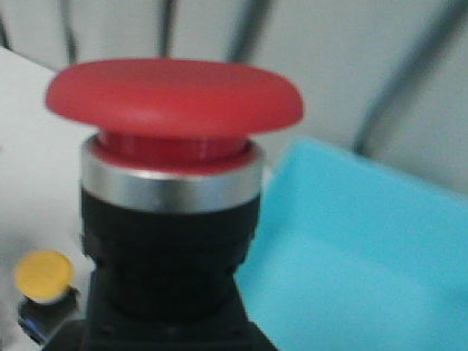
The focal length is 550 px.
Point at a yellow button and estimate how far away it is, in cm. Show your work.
Location: (45, 272)
Opposite edges: (15, 276), (73, 276)
Size in the image = 73 - 15 = 58 px
True size ≈ 3.9 cm
Depth = focal length × true size / size in the image = 550 × 3.9 / 58 = 37.0 cm
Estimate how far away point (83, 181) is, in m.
0.09
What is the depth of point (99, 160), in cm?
8.5
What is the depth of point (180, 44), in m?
0.52
